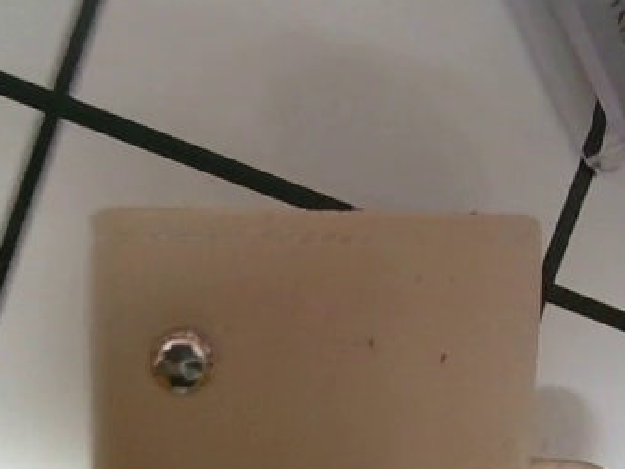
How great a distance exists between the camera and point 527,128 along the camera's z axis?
150 millimetres

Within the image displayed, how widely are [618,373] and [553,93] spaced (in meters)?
0.059

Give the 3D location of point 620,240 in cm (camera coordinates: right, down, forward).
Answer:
(6.3, 0.2, 15.6)

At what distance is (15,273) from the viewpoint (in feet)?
0.411

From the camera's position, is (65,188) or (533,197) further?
(533,197)

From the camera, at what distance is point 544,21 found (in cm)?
14.8

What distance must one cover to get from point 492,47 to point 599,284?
0.173ft

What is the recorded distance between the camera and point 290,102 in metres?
0.137

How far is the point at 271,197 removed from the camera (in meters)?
0.137

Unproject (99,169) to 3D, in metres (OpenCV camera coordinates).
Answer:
(-0.038, -0.011, 0.129)

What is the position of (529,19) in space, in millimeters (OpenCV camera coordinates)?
(41, -41, 148)

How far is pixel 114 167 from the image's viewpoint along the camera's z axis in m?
0.129

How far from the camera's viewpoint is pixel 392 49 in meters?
0.142

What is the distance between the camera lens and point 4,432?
12.5 centimetres

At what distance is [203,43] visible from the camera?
0.437 feet

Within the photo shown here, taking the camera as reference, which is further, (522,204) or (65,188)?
(522,204)

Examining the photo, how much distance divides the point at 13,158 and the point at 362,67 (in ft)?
0.214

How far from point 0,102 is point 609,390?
0.132 metres

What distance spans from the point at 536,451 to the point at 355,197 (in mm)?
66
